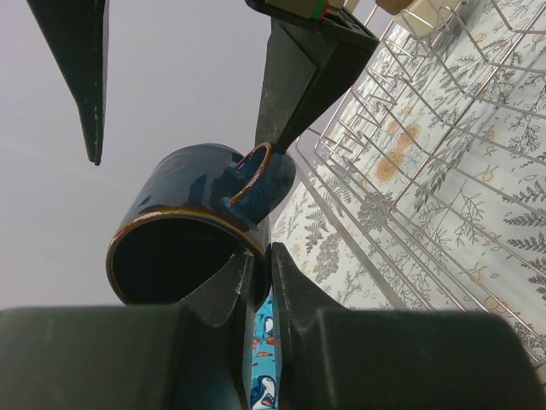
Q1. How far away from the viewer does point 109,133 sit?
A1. 20.2 inches

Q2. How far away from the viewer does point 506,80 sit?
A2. 12.1 inches

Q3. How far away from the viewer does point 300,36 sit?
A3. 6.1 inches

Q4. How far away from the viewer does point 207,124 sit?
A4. 21.4 inches

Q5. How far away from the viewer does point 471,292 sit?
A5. 10.4 inches

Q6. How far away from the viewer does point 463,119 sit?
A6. 13.1 inches

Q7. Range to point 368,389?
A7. 1.2 inches

